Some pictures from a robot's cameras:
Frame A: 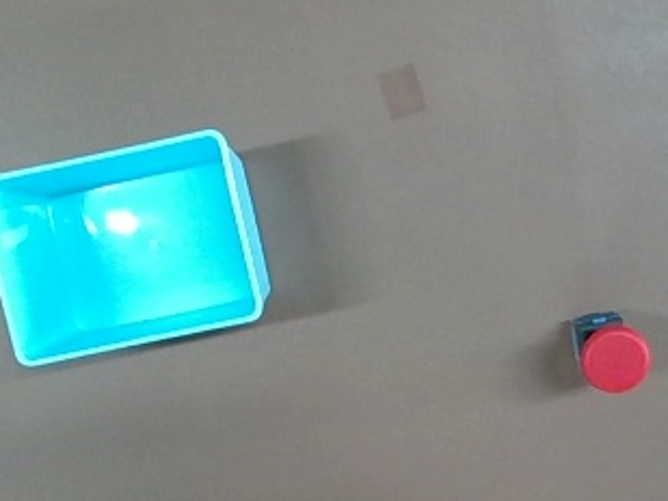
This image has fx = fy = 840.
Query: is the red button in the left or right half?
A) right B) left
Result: A
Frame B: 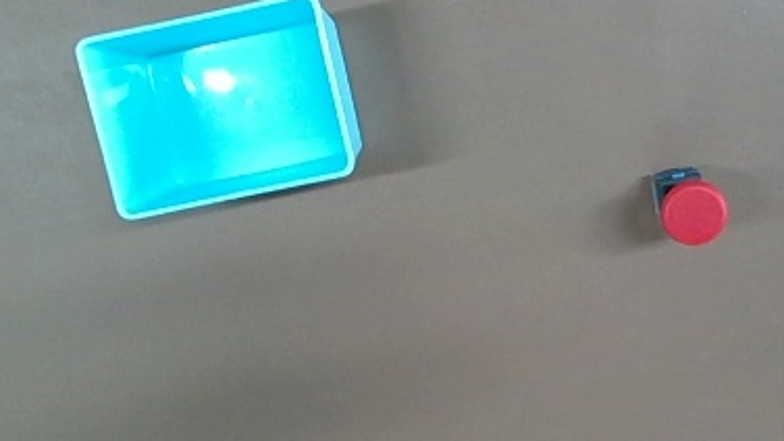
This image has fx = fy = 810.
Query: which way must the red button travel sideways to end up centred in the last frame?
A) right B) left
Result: B
